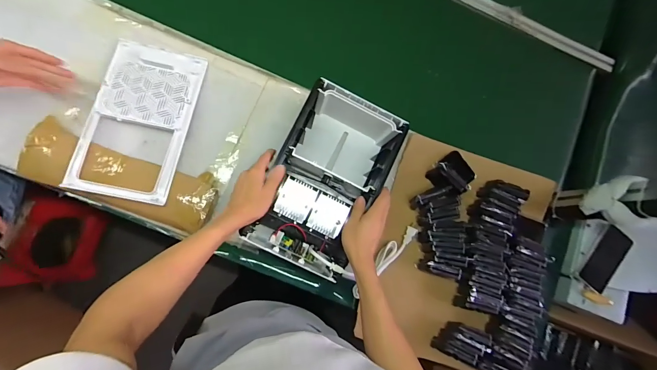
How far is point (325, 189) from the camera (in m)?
0.62
